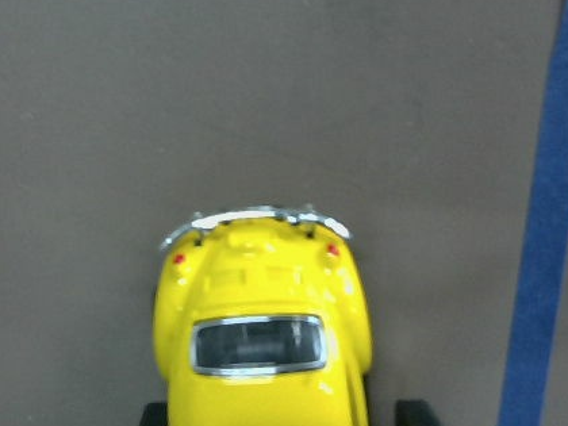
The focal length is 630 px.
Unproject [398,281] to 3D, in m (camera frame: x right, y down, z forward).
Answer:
(0.027, 0.016, 0.151)

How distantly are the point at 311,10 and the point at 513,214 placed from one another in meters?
0.07

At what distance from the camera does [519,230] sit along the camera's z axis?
0.15 metres

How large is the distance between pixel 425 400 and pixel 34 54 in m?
0.12

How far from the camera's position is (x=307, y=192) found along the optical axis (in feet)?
0.48

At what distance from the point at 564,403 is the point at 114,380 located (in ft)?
0.36

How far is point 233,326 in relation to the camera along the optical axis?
121 mm

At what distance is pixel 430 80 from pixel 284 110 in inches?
1.33

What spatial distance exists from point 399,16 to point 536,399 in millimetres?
96

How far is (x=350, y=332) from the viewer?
0.433 feet

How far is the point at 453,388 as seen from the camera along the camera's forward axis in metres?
0.15

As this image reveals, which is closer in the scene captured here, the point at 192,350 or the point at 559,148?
the point at 192,350

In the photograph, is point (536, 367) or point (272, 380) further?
point (536, 367)

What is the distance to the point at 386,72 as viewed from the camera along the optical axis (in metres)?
0.14

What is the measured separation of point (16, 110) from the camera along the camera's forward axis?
146 millimetres

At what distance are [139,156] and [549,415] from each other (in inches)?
4.59

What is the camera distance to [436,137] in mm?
146

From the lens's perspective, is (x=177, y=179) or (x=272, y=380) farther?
(x=177, y=179)

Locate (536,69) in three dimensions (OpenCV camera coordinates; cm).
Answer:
(5.6, -3.2, 14.3)

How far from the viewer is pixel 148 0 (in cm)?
14.2

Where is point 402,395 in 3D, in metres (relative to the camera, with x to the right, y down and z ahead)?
(0.029, 0.044, 0.155)
